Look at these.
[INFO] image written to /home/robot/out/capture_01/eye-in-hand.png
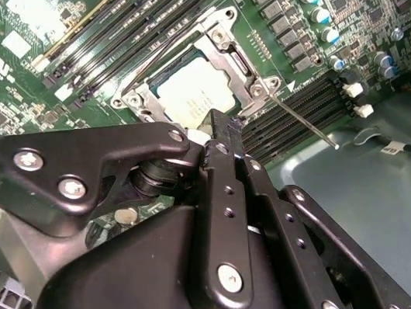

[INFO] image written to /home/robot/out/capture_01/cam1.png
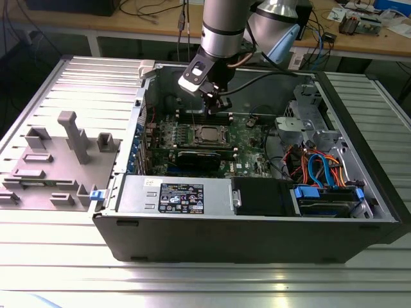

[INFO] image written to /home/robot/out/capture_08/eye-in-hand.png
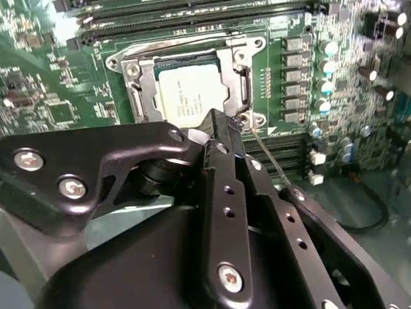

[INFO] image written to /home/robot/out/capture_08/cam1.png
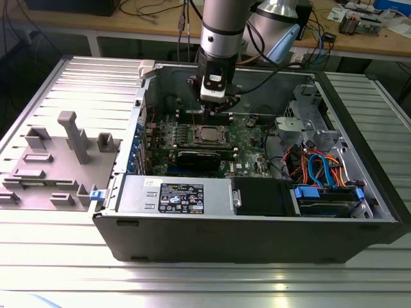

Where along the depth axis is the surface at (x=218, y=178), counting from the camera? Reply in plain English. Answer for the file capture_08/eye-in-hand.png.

The range from the camera to the surface at (x=218, y=178) is 9.8 centimeters.

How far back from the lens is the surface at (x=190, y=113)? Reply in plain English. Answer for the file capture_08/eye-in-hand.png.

The estimated depth of the surface at (x=190, y=113) from the camera is 21.0 centimeters.

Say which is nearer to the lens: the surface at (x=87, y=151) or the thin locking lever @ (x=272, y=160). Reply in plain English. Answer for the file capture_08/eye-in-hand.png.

Out of the surface at (x=87, y=151) and the thin locking lever @ (x=272, y=160), closest to the camera is the surface at (x=87, y=151).

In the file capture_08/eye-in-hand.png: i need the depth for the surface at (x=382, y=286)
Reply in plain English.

Seen from the camera, the surface at (x=382, y=286) lies at a depth of 8.7 centimeters.

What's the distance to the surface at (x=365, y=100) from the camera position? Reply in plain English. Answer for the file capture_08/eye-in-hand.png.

The camera sees the surface at (x=365, y=100) at a depth of 22.4 centimeters.

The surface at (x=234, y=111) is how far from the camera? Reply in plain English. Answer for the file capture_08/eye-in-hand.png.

From the lens, the surface at (x=234, y=111) is about 21.2 centimeters away.

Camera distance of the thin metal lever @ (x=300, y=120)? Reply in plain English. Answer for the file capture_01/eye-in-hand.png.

The distance between the camera and the thin metal lever @ (x=300, y=120) comes out to 22.3 centimeters.

